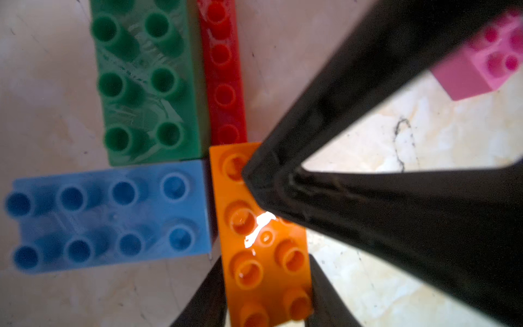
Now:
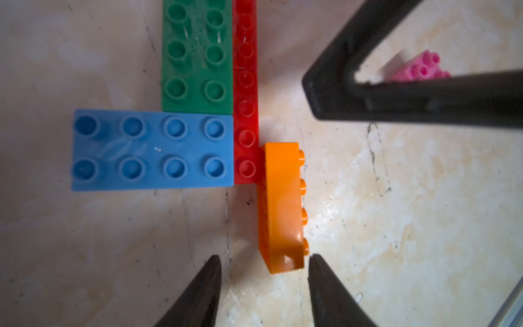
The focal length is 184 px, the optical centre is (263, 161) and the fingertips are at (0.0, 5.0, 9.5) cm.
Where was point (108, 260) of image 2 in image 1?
[92, 304]
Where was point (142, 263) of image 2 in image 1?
[125, 307]
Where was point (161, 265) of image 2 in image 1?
[145, 308]
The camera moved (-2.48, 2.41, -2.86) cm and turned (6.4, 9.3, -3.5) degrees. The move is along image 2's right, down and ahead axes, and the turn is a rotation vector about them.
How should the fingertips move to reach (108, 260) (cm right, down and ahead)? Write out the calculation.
In image 1: (92, 304)
Lens distortion: small
With the camera's turn undone = (92, 304) rotated by (-6.4, -9.3, 3.5) degrees = (-14, 362)
Shift in x = -14 - 108 = -122 px
Pixels from centre = -14 - 263 = -277 px
Depth = (focal length * move right - pixels from centre * move ahead) / shift = (184 * (-2.48) - (-277) * (-2.86)) / (-122) = (-456.32 - 792.22) / (-122) = -1248.54 / (-122) = 10.2 cm
Right of the camera ≈ -8.7 cm
Down from the camera ≈ 5.1 cm
Offset = (right, down, depth) - fingertips = (-8.7, 5.1, 10.2) - (0.0, 5.0, 9.5) = (-8.7, 0.1, 0.7) cm
Between the fingers? no
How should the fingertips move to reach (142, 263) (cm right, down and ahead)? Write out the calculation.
In image 1: (125, 307)
Lens distortion: small
With the camera's turn undone = (125, 307) rotated by (-6.4, -9.3, 3.5) degrees = (37, 362)
Shift in x = 37 - 142 = -105 px
Pixels from centre = 37 - 263 = -226 px
Depth = (focal length * move right - pixels from centre * move ahead) / shift = (184 * (-2.48) - (-226) * (-2.86)) / (-105) = (-456.32 - 646.36) / (-105) = -1102.68 / (-105) = 10.5 cm
Right of the camera ≈ -7.0 cm
Down from the camera ≈ 5.5 cm
Offset = (right, down, depth) - fingertips = (-7.0, 5.5, 10.5) - (0.0, 5.0, 9.5) = (-7.0, 0.5, 1.0) cm
Between the fingers? no
